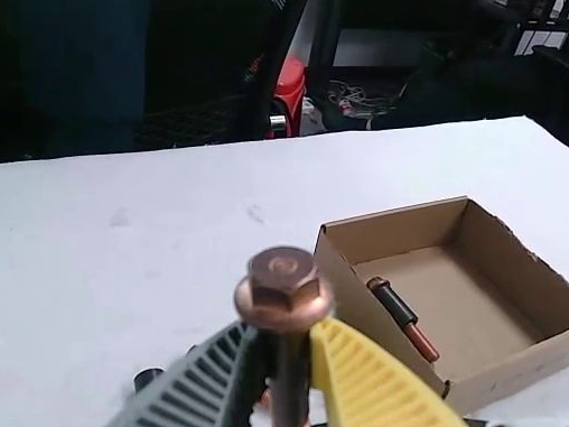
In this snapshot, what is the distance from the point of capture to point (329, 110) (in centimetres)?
216.2

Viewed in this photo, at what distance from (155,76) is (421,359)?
598mm

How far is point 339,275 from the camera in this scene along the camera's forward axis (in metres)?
0.433

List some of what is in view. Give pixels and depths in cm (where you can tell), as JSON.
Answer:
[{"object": "copper bolt", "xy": [280, 287]}, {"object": "box", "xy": [513, 336], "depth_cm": 45.0}]

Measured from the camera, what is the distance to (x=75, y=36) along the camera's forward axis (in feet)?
1.930

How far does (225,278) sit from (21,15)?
0.381 m

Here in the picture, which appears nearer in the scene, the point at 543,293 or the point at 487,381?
the point at 487,381

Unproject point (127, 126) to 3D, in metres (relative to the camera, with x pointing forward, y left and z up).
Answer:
(0.687, 0.208, 0.116)

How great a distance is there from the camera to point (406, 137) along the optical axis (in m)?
0.707

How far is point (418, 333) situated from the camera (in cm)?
40.1

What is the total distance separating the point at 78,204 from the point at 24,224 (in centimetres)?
5.2

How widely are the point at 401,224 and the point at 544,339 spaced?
166mm

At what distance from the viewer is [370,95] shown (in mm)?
2418

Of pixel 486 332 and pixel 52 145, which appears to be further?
pixel 52 145

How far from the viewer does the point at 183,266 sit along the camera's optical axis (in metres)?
0.453

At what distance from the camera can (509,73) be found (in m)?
1.512

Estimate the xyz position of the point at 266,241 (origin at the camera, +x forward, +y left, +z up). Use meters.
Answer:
(0.491, 0.018, -0.027)

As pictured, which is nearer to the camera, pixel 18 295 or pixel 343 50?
pixel 18 295
